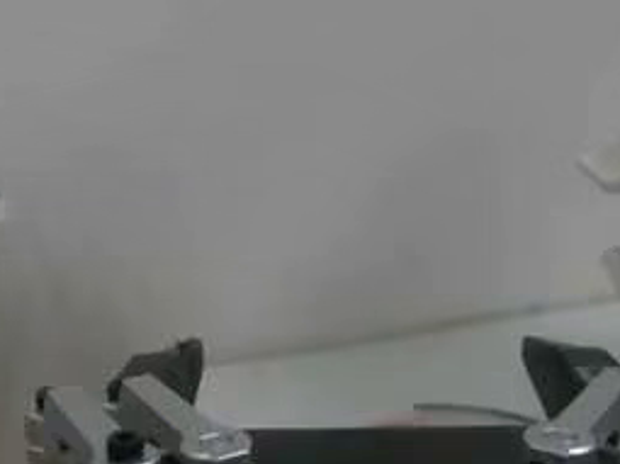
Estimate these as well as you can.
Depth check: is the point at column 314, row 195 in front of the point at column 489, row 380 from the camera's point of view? no
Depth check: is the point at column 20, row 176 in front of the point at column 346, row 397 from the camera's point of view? no
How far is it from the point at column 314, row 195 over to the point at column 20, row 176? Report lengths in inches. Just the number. 11.6
